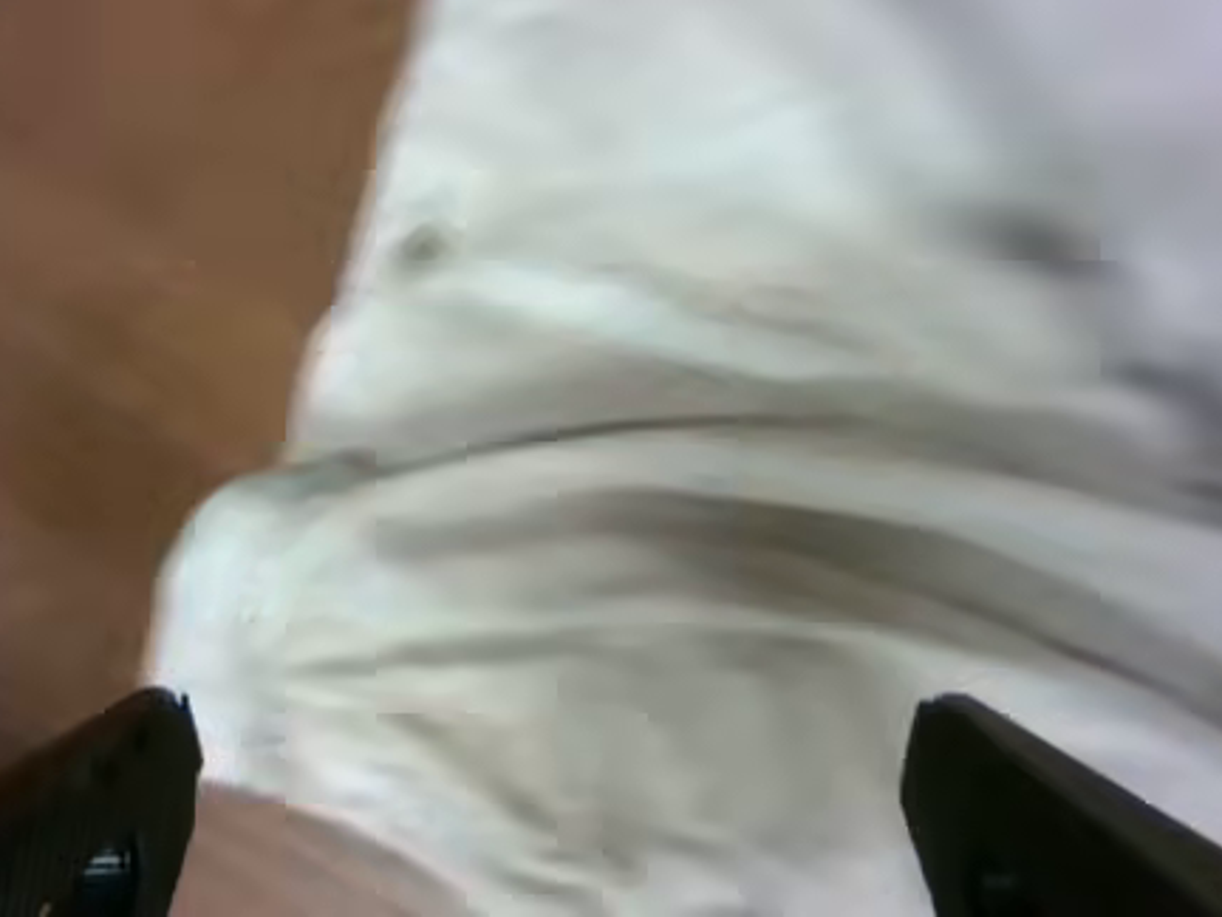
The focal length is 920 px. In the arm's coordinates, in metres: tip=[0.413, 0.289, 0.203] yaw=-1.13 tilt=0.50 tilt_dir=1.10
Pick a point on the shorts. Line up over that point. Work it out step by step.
Shorts: at (784, 468)
Where the gripper would land: (761, 490)
Offset right in the image ≈ 0.007 m
Offset up in the image ≈ 0.008 m
Image right, in the arm's axes = (cos(yaw), sin(yaw)) = (cos(-1.13), sin(-1.13)) = (0.427, -0.904)
Image up, in the arm's axes = (-sin(yaw), cos(yaw)) = (0.904, 0.427)
Move = offset right × image right + offset up × image up = 0.007 × (0.427, -0.904) + 0.008 × (0.904, 0.427) = (0.010, -0.003) m
Goal = tip + move = (0.413, 0.289) + (0.010, -0.003) = (0.423, 0.286) m
Distance to move = √(0.010² + (-0.003)²) = 0.010 m
Lined up before the move (within 0.02 m)? 0.010 < 0.02, so yes
